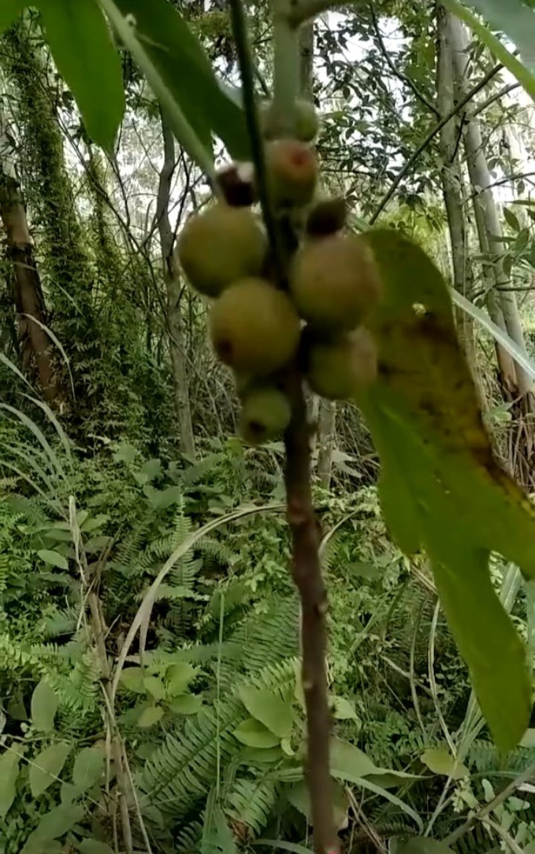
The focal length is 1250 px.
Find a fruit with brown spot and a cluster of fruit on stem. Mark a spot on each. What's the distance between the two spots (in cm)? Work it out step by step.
Fruit with brown spot: at (334, 281), depth ≈ 19.6 cm
Cluster of fruit on stem: at (295, 302), depth ≈ 19.9 cm
Difference in the image plane ≈ 0.7 cm
Depth difference = 19.9 - 19.6 = 0.3 cm
Total distance = √(difference in the image plane² + depth difference²) = √(0.7² + 0.3²) = 0.8 cm
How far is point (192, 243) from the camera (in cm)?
20.3
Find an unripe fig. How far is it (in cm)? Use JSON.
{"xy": [254, 327], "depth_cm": 19.5}
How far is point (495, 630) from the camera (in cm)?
22.6
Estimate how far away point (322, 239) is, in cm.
20.0
